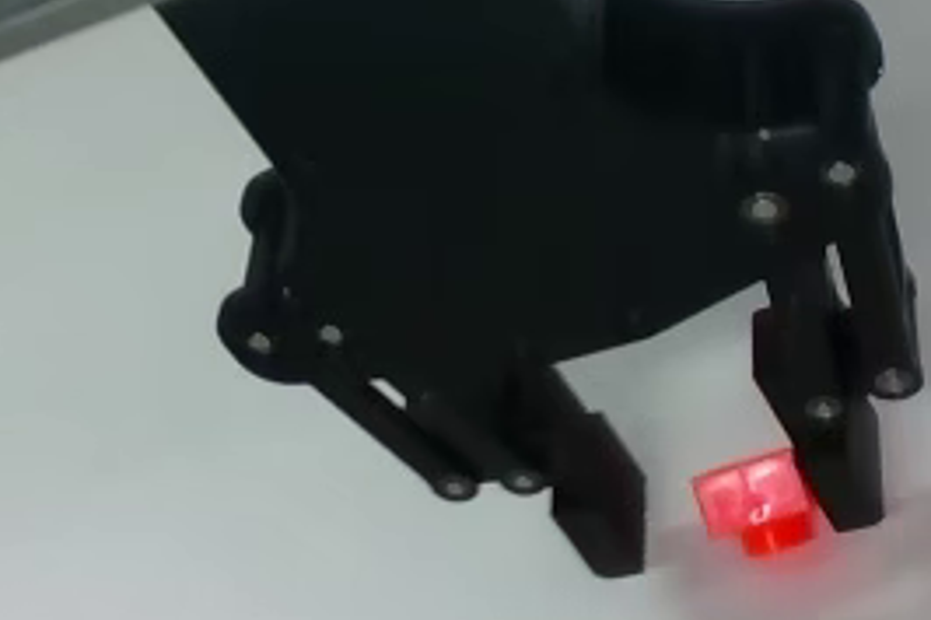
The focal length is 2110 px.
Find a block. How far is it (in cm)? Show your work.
Pixel: (757, 499)
Edges: (743, 459), (771, 556)
Size in the image = √((771 − 743)² + (556 − 459)²) = 101 px
Real size ≈ 1.5 cm
Distance from the camera = focal length × real size ÷ size in the image = 2110 × 1.5 ÷ 101 = 31.3 cm
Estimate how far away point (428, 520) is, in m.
0.347
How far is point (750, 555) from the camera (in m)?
0.312
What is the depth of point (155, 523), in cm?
37.6
